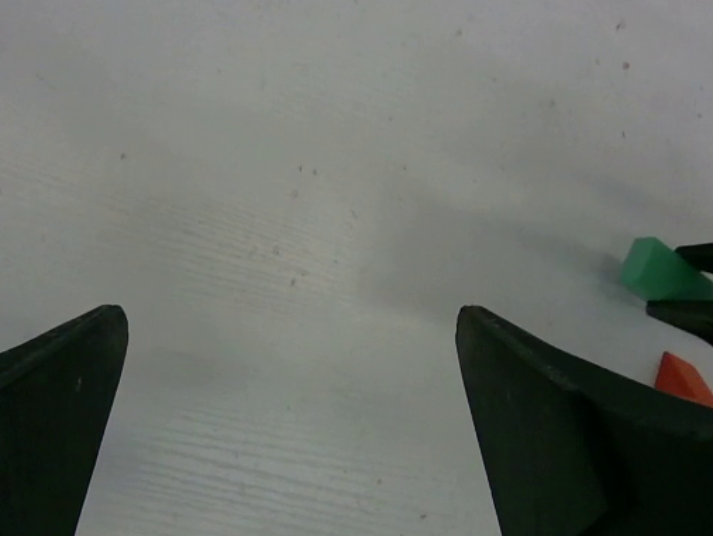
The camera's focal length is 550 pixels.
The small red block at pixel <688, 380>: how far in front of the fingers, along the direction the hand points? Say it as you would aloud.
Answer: nine centimetres
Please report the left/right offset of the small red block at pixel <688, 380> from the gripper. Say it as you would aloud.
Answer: right by twenty-five centimetres
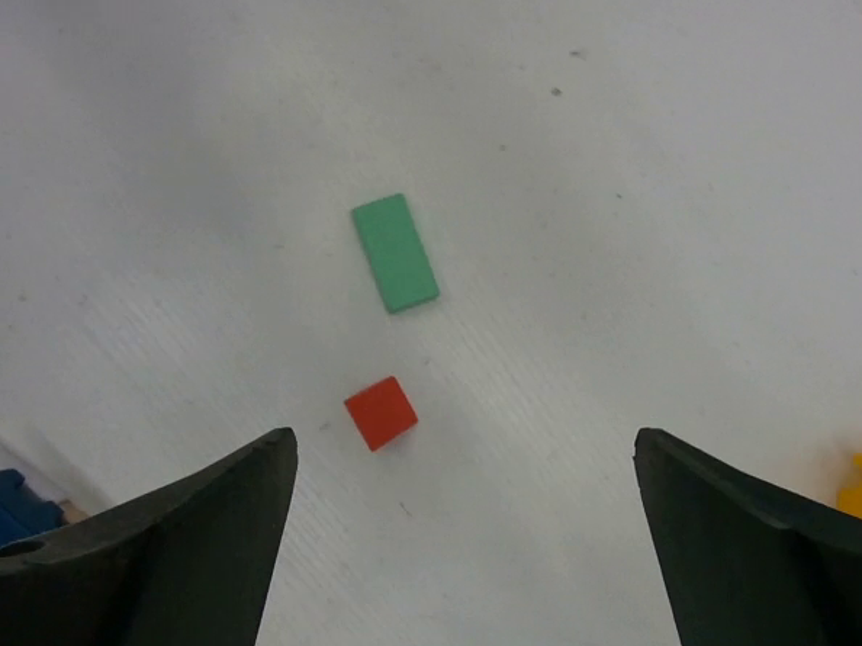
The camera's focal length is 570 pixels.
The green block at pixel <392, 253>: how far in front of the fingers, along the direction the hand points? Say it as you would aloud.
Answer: fifteen centimetres
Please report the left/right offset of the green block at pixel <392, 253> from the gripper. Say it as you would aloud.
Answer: left by four centimetres
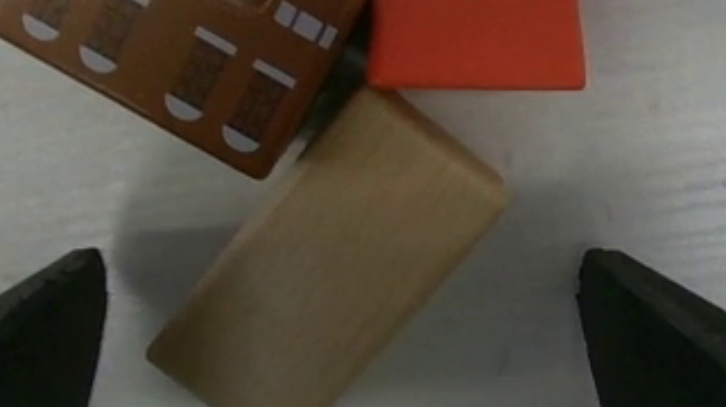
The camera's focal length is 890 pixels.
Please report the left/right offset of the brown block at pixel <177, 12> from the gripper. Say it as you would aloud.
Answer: left by two centimetres
